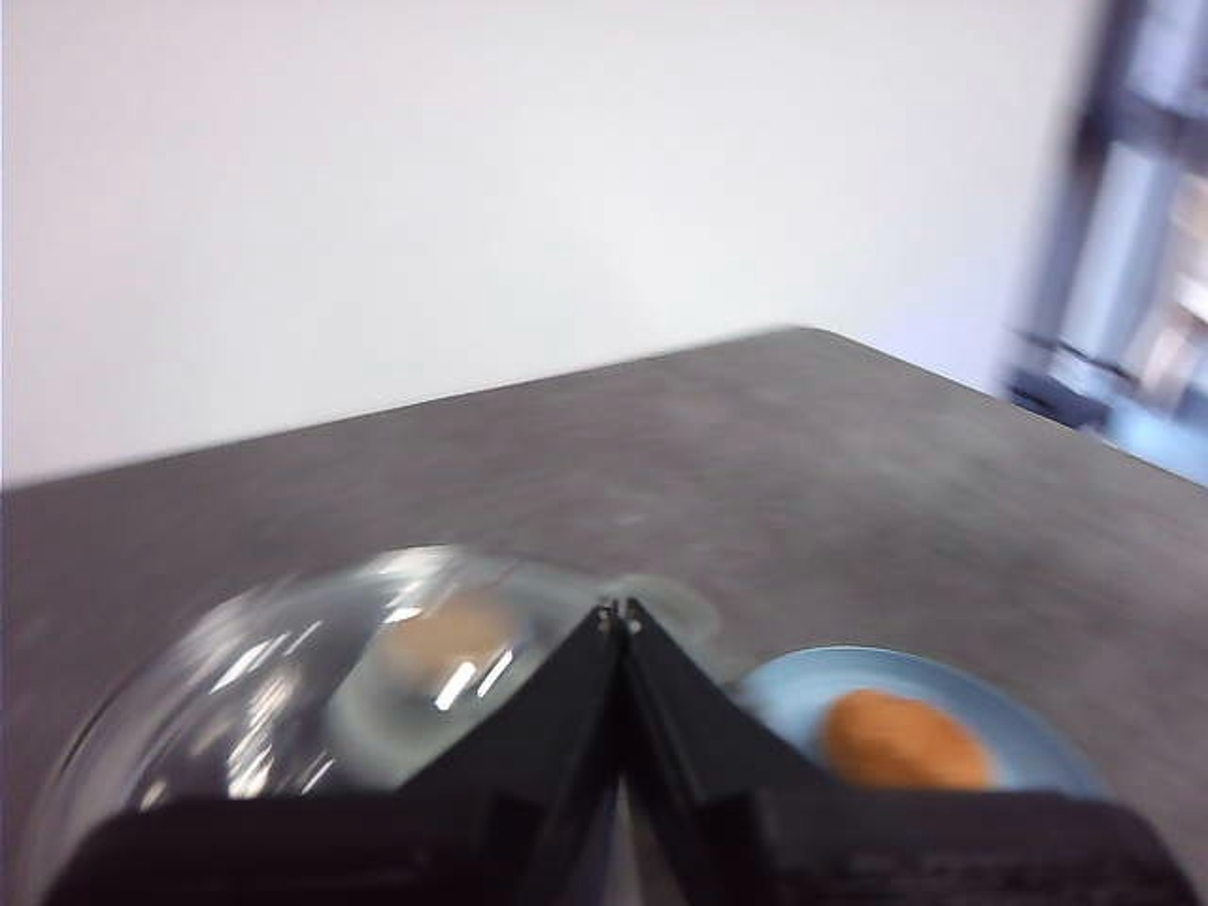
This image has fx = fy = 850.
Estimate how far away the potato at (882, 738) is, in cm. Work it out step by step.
Physical size ≈ 8.0 cm
Opposite edges: (818, 737), (976, 741)
Apparent size = √((976 - 818)² + (741 - 737)²) = 158 px
Depth = focal length × physical size / apparent size = 850 × 8.0 / 158 = 43.0 cm
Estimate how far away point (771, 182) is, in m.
1.03
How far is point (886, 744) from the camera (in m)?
0.44
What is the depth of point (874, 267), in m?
1.22
